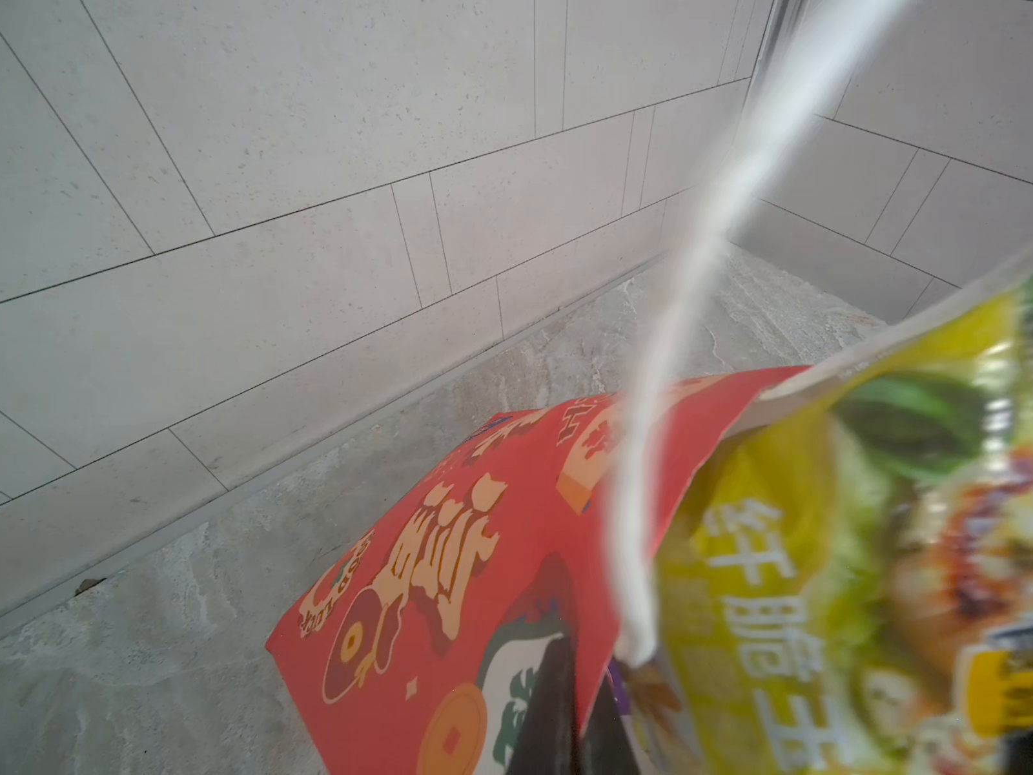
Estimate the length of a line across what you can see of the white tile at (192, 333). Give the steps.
Real span ≈ 11.9 cm
Endpoints: (167, 253), (214, 403)
Span in the image = √((214 − 167)² + (403 − 253)²) = 157 px
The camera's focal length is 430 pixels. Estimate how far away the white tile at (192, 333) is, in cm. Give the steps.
Distance from the camera = focal length × real span / span in the image = 430 × 11.9 / 157 = 32.6 cm
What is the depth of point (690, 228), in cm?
73.8
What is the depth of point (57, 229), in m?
0.269
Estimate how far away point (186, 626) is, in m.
0.322
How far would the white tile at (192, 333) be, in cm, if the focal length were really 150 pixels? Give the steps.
Distance from the camera = focal length × real span / span in the image = 150 × 11.9 / 157 = 11.4 cm
